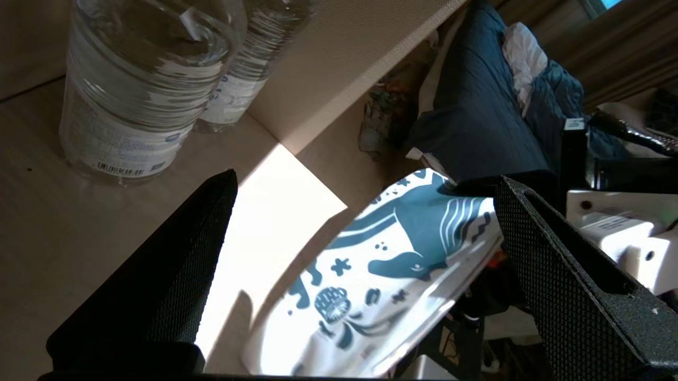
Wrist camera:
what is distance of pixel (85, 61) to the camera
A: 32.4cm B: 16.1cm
B
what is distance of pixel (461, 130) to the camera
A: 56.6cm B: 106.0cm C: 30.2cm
B
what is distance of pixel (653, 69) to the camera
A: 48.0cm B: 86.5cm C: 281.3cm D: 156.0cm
D
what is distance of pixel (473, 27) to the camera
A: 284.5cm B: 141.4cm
B
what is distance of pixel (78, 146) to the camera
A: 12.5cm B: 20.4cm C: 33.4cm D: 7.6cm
B
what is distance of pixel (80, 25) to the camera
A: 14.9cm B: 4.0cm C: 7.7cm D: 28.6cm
A
